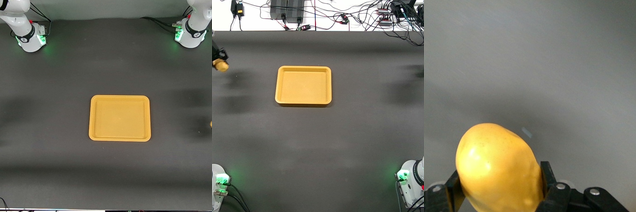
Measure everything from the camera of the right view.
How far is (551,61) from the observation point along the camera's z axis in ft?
0.803

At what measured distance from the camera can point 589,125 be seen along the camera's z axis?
10.92 inches

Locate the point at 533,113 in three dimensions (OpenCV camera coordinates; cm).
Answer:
(0.4, 1.1, 25.9)

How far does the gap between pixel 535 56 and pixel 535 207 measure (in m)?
0.178

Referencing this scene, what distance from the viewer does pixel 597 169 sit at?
0.300 metres

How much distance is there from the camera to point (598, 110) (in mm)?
273

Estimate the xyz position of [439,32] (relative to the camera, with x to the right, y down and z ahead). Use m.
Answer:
(-0.111, -0.091, 0.215)

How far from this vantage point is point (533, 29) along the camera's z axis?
231 mm

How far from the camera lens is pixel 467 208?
0.284 metres

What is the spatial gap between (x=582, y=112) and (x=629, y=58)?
0.318 ft

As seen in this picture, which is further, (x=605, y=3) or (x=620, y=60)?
(x=620, y=60)

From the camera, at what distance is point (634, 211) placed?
1.099 ft

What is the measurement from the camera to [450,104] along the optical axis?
23.8 cm

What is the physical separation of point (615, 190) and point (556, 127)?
16.3 centimetres

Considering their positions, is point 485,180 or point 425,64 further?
point 425,64

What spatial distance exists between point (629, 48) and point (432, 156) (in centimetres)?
31.9

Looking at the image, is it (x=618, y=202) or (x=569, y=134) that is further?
(x=569, y=134)

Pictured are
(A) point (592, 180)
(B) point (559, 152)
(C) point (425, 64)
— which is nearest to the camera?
(C) point (425, 64)

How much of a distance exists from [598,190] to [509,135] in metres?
0.067

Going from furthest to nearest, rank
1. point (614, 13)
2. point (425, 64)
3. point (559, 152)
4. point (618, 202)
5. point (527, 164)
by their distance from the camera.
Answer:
point (559, 152) > point (614, 13) > point (425, 64) > point (527, 164) > point (618, 202)

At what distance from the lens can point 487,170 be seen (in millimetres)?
111

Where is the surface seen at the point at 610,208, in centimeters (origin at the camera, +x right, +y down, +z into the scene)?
(4.1, 5.3, 9.4)

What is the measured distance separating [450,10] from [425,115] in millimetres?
138
